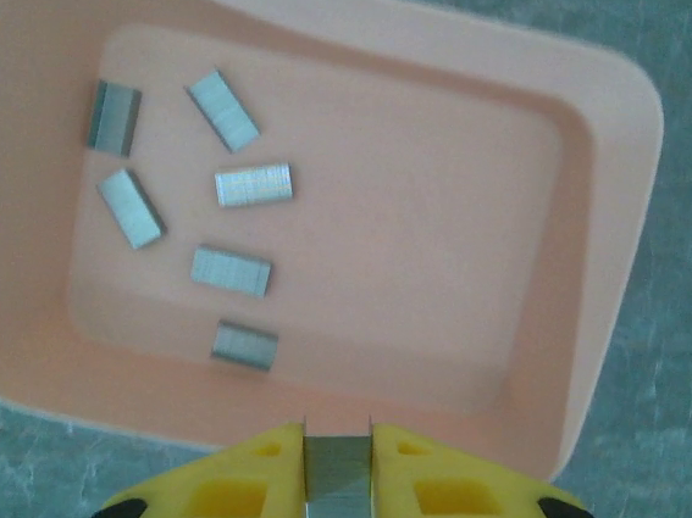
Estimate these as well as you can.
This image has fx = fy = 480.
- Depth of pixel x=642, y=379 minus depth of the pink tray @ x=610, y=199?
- 4.0 centimeters
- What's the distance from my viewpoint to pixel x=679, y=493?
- 19.0 centimeters
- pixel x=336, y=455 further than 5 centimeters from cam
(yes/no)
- yes
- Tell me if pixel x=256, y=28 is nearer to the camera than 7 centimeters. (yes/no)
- no
